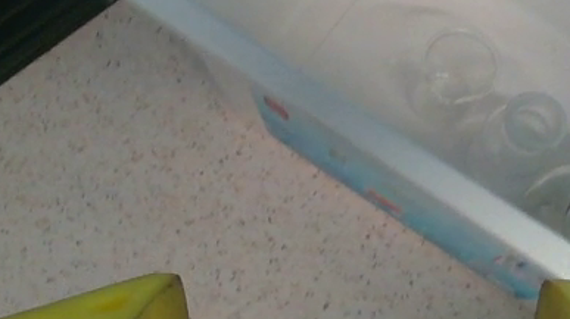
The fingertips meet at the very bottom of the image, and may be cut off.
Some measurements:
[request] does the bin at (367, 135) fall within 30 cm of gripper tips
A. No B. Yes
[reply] B
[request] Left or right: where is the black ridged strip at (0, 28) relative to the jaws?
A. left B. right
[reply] A
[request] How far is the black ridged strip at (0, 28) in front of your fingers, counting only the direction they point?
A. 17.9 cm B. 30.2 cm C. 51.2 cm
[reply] B
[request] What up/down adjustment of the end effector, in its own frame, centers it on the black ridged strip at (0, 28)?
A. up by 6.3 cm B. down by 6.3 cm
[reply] B
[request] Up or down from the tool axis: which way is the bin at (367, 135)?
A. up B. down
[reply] B
